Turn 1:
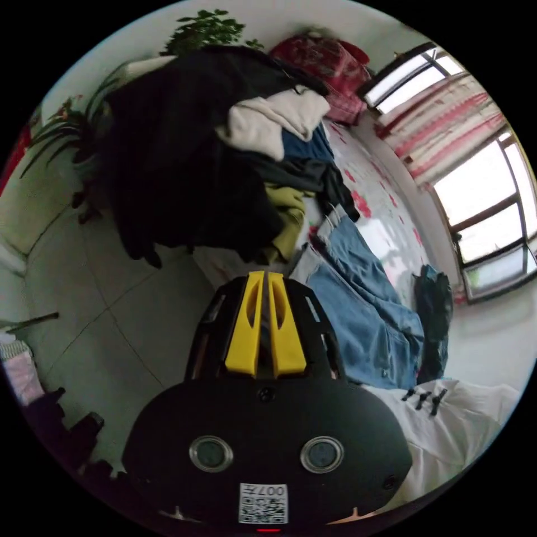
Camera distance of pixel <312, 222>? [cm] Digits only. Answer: 43.5
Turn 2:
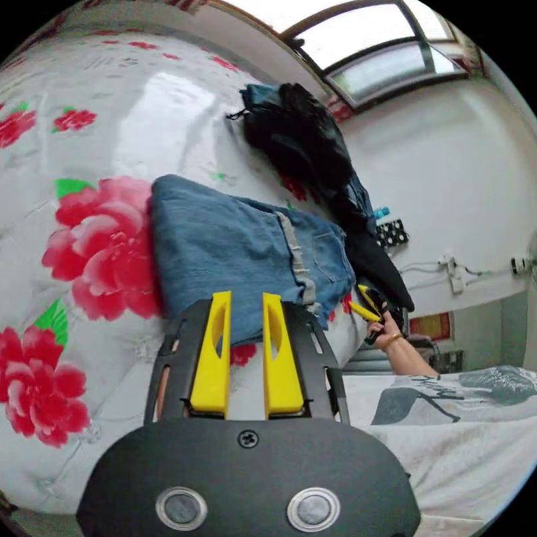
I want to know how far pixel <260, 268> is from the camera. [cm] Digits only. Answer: 32.5
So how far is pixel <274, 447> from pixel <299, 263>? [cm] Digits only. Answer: 39.1
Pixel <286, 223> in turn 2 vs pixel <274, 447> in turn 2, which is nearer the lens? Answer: pixel <274, 447> in turn 2
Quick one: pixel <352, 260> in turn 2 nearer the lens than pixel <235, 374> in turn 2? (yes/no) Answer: no
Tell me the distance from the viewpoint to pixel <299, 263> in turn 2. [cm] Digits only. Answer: 41.7
